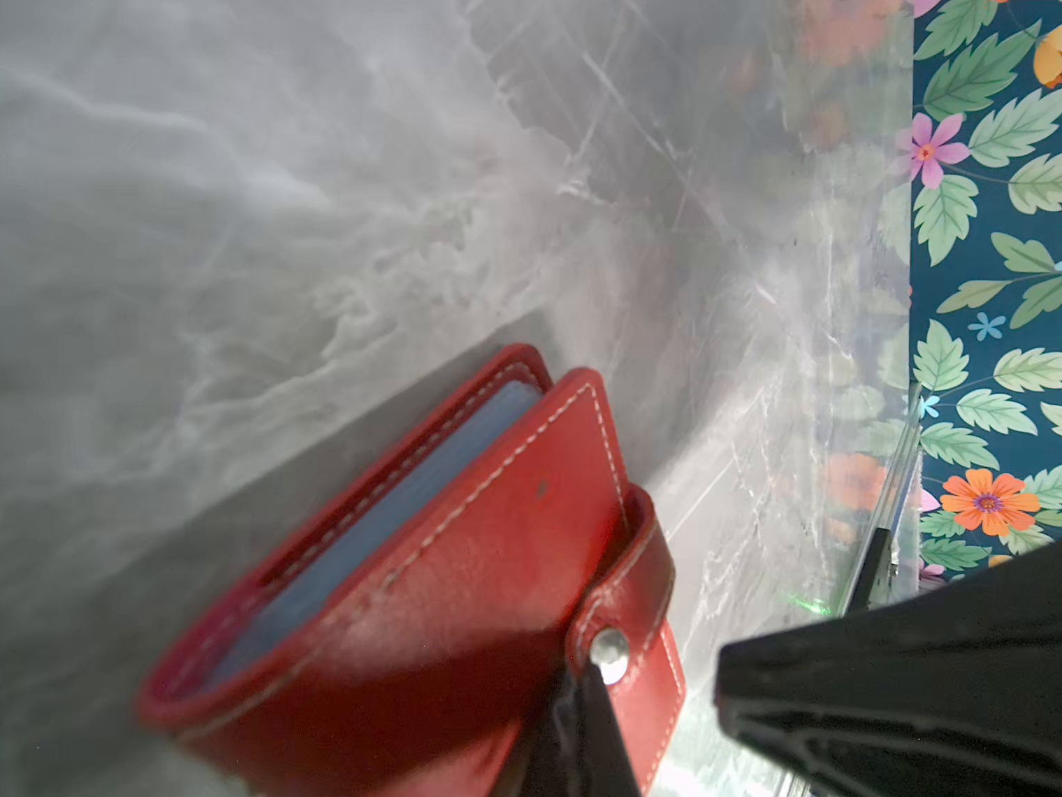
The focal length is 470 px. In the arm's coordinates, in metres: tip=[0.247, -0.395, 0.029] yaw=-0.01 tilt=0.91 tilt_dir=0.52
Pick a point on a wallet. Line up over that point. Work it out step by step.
Wallet: at (359, 683)
Where the gripper would land: (536, 656)
Gap right in the picture ≈ -0.045 m
Gap up in the picture ≈ 0.022 m (measured in the arm's xy plane; from this camera angle, the point appears below the landing spot)
Picture right, in the arm's axes = (cos(yaw), sin(yaw)) = (cos(-0.01), sin(-0.01)) = (1.000, -0.010)
Picture up, in the arm's axes = (-sin(yaw), cos(yaw)) = (0.010, 1.000)
Move = gap right × picture right + gap up × picture up = -0.045 × (1.000, -0.010) + 0.022 × (0.010, 1.000) = (-0.045, 0.022) m
Target = tip + move = (0.247, -0.395) + (-0.045, 0.022) = (0.202, -0.373) m
Distance to move = √((-0.045)² + 0.022²) = 0.050 m
Lined up before the move (within 0.02 m)? 0.050 ≥ 0.02, so no
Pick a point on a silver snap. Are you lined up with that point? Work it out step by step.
Silver snap: at (610, 651)
Where the gripper would land: (536, 656)
Gap right in the picture ≈ 0.000 m
Gap up in the picture ≈ 0.009 m
Picture right, in the arm's axes = (cos(yaw), sin(yaw)) = (cos(-0.01), sin(-0.01)) = (1.000, -0.010)
Picture up, in the arm's axes = (-sin(yaw), cos(yaw)) = (0.010, 1.000)
Move = gap right × picture right + gap up × picture up = 0.000 × (1.000, -0.010) + 0.009 × (0.010, 1.000) = (0.000, 0.009) m
Target = tip + move = (0.247, -0.395) + (0.000, 0.009) = (0.247, -0.386) m
Distance to move = √(0.000² + 0.009²) = 0.009 m
Lined up (within 0.02 m)? 0.009 < 0.02, so yes
